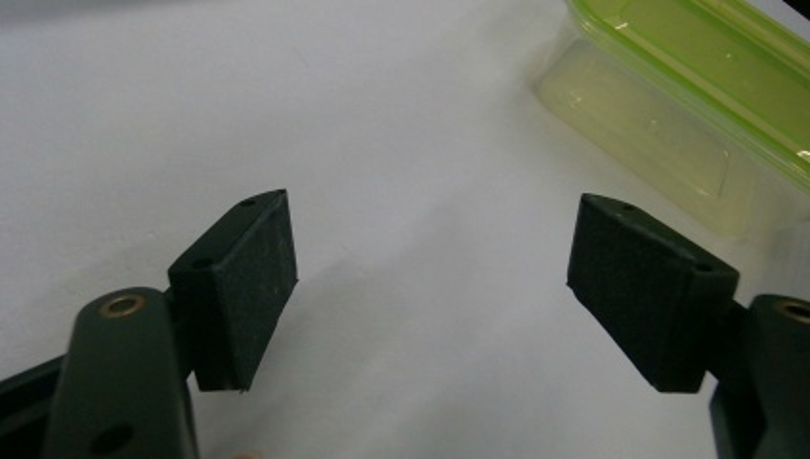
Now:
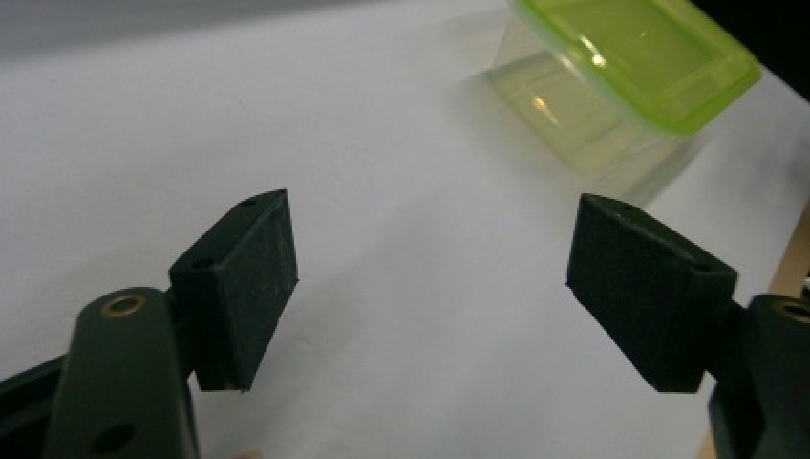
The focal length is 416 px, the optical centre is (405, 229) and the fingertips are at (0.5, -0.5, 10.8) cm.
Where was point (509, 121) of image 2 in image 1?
[556, 126]
